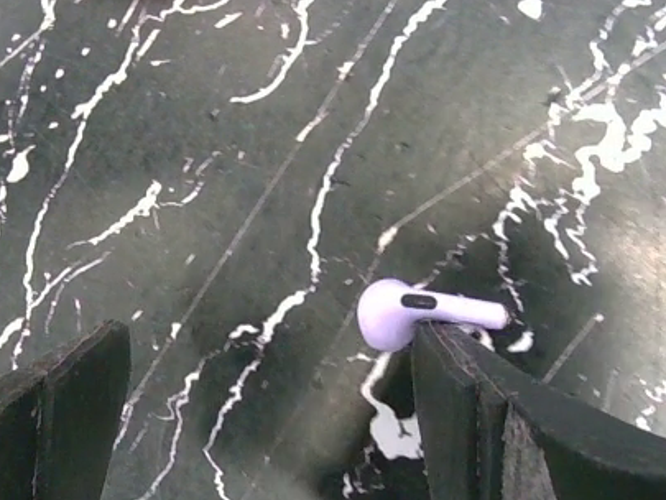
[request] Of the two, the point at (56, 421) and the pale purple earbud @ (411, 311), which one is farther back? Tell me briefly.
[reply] Probably the pale purple earbud @ (411, 311).
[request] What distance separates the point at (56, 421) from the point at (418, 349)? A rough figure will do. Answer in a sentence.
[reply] I get 3 inches.
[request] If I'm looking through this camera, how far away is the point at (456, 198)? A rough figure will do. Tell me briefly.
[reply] Looks like 6 inches.
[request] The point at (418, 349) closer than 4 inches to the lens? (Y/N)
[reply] N
